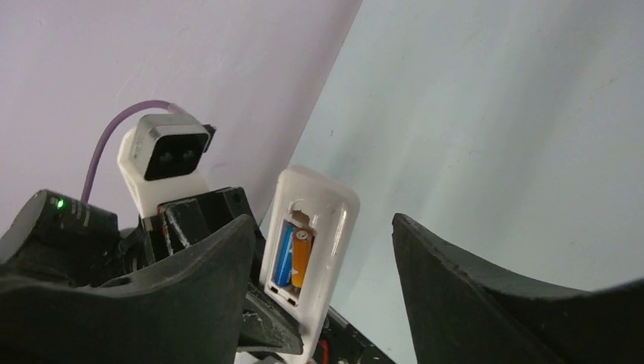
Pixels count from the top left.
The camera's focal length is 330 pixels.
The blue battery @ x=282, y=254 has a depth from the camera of 187 millimetres.
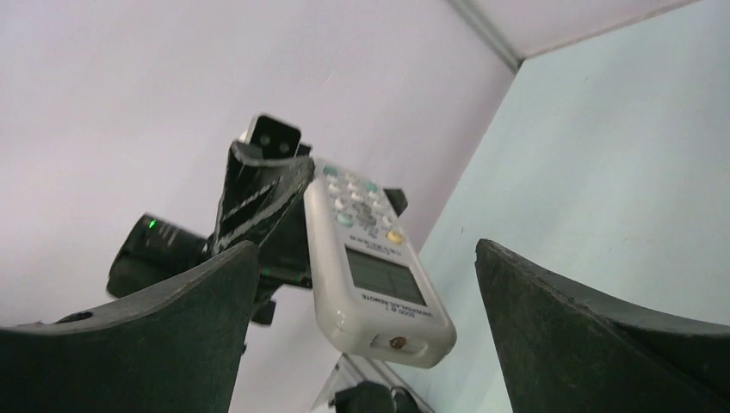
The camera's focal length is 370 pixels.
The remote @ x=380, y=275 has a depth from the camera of 124 millimetres.
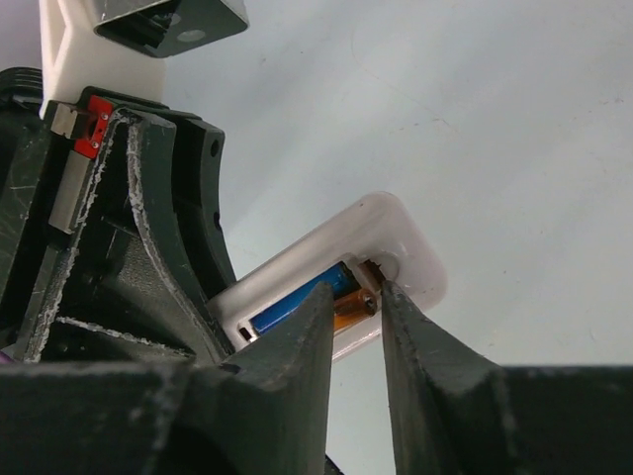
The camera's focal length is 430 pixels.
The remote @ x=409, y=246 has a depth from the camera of 152 millimetres.
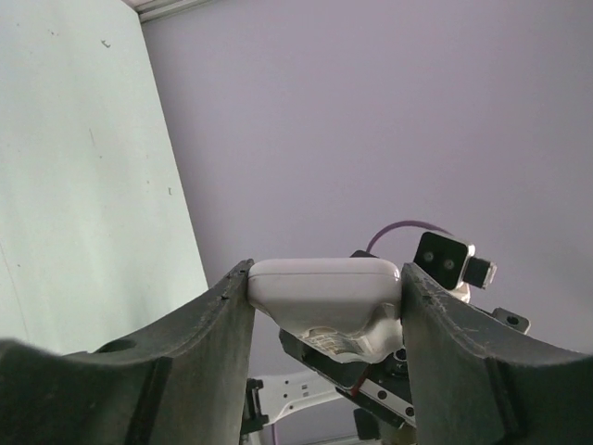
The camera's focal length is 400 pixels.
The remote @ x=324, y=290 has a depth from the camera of 131 millimetres.
